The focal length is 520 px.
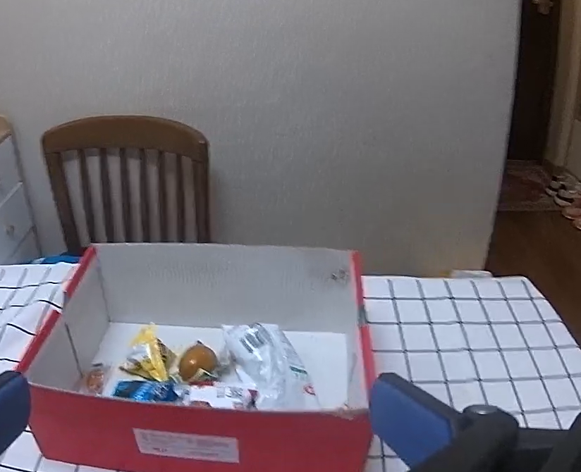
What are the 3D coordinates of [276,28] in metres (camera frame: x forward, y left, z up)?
(1.135, 0.021, 0.473)

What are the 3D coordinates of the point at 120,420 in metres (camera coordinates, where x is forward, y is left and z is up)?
(0.357, 0.122, -0.137)

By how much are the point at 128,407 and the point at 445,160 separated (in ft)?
3.770

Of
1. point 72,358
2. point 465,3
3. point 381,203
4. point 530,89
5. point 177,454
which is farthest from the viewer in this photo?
point 530,89

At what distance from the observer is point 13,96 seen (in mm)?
1152

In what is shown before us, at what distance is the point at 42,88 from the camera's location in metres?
1.151

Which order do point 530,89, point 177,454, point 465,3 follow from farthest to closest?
point 530,89 → point 465,3 → point 177,454

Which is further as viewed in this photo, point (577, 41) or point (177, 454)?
point (577, 41)

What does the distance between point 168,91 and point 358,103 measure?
1.488 ft

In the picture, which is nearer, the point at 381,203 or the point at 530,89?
the point at 381,203

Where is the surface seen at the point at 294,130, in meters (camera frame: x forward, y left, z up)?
(1.257, -0.013, 0.254)

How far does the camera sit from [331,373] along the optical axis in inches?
20.45

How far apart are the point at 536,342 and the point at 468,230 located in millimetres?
899

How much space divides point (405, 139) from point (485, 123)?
0.740 ft

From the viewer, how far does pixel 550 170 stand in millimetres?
2848

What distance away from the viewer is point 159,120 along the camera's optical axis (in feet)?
3.776

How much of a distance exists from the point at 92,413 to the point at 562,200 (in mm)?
2746

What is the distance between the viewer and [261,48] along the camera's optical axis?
3.793 ft

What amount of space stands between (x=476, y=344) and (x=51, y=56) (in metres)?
1.102

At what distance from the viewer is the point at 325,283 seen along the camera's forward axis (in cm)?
54.3

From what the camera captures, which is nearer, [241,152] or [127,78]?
[127,78]

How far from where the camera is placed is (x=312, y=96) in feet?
3.999

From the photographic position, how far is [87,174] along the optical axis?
1259 millimetres
